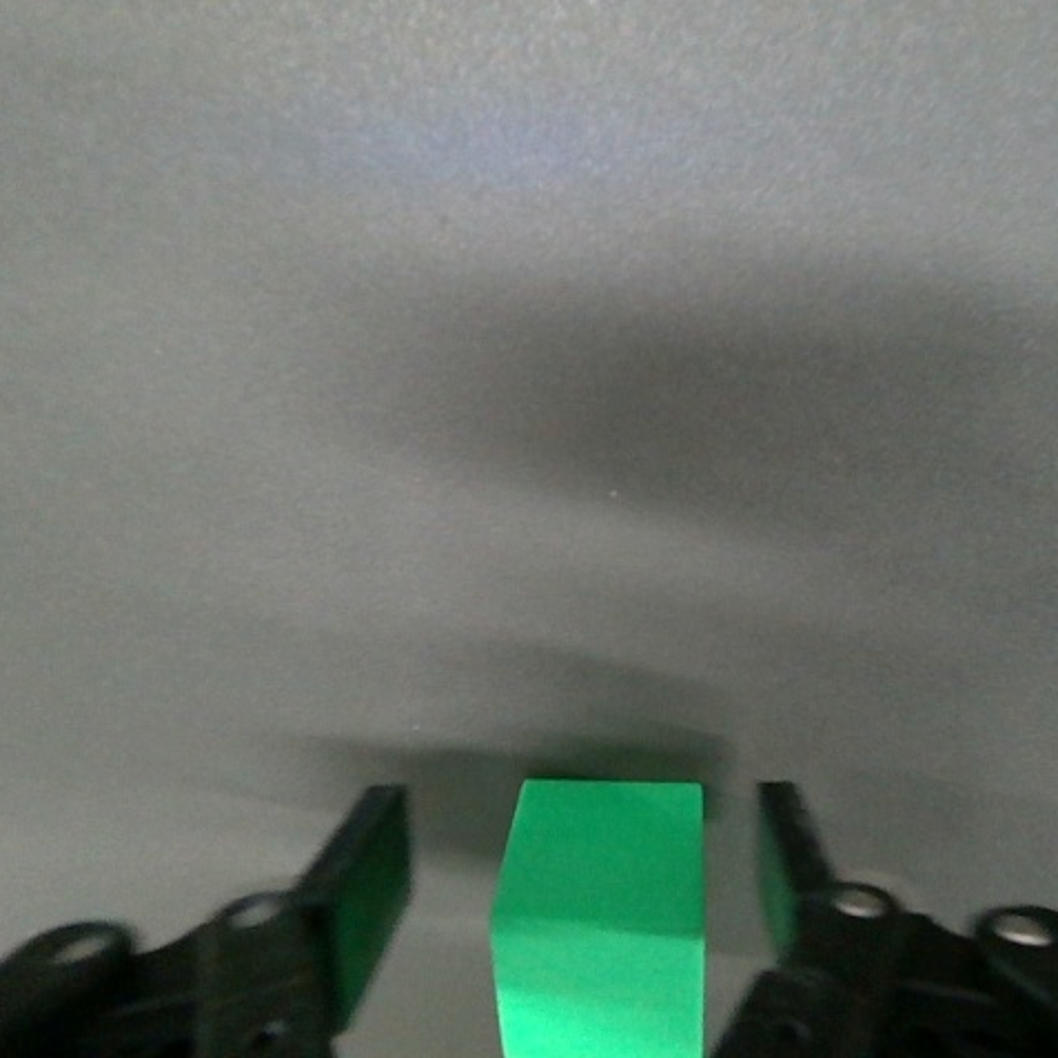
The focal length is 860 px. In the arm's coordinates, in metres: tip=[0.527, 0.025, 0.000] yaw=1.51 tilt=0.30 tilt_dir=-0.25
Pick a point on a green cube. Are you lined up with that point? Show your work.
Green cube: pixel (604, 914)
Where the gripper would land: (585, 860)
Offset right in the picture ≈ 0.007 m
Offset up in the picture ≈ 0.014 m, after correcting for the viewing angle (in raw pixels, the point is below the landing spot)
Picture right, in the arm's axes = (cos(yaw), sin(yaw)) = (cos(1.51), sin(1.51)) = (0.061, 0.998)
Picture up, in the arm's axes = (-sin(yaw), cos(yaw)) = (-0.998, 0.061)
Move = offset right × picture right + offset up × picture up = 0.007 × (0.061, 0.998) + 0.014 × (-0.998, 0.061) = (-0.014, 0.008) m
Goal = tip + move = (0.527, 0.025) + (-0.014, 0.008) = (0.513, 0.033) m
Distance to move = √((-0.014)² + 0.008²) = 0.016 m
Lined up (within 0.02 m)? 0.016 < 0.02, so yes
